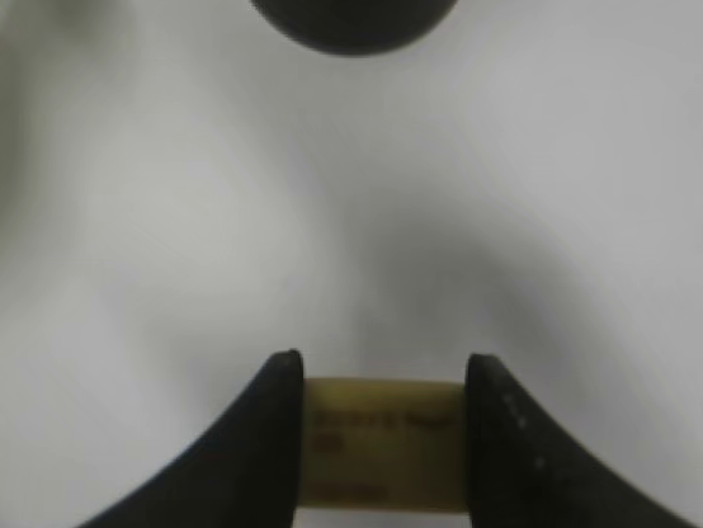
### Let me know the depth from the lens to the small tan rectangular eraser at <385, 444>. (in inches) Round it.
4 in, roughly.

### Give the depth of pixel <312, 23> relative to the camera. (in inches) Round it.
Its depth is about 7 in.

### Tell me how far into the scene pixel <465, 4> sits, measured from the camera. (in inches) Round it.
Looks like 7 in.

